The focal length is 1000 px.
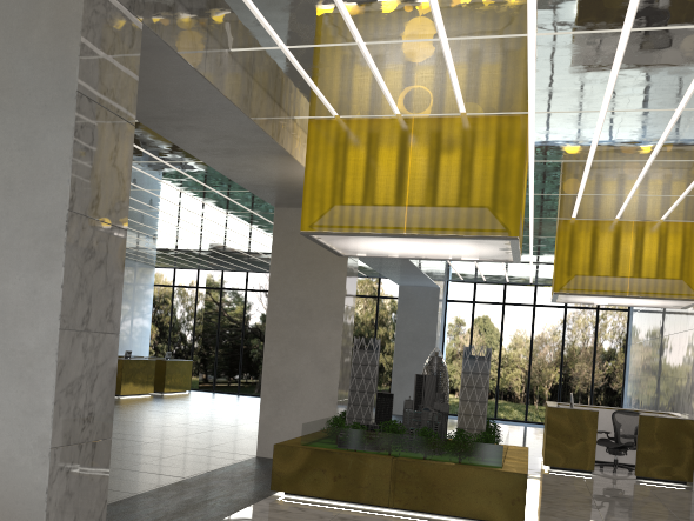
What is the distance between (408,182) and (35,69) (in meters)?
8.19

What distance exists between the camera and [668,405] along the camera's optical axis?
31.1 metres

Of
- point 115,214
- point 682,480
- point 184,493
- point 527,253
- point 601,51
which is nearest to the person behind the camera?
point 115,214

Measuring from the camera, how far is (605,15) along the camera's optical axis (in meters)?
11.3

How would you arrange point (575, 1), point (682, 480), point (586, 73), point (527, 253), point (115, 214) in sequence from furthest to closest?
point (527, 253) > point (682, 480) > point (586, 73) > point (575, 1) > point (115, 214)

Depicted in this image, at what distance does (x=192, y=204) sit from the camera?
26013 millimetres

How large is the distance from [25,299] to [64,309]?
0.35 meters

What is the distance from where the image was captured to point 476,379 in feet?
59.6

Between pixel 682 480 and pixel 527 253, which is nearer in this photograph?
pixel 682 480

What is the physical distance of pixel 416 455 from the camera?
16.0m

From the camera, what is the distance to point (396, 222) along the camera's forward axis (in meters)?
15.7

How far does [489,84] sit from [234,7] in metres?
4.20

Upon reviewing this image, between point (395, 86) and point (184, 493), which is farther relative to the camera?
point (184, 493)

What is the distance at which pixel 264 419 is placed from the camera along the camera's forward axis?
21702 millimetres

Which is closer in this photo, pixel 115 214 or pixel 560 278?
pixel 115 214

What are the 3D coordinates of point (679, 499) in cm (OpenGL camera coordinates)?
(628, -475, -2206)

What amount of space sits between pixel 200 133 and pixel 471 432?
7027mm

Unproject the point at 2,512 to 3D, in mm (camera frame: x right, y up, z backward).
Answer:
(-2826, -2119, -7980)

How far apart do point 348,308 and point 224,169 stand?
564 cm

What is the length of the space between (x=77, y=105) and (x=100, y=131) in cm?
54

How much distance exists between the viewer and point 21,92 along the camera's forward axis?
8.32 meters

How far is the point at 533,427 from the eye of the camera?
4337cm

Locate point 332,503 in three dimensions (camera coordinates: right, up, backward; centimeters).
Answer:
(-22, -377, -1593)
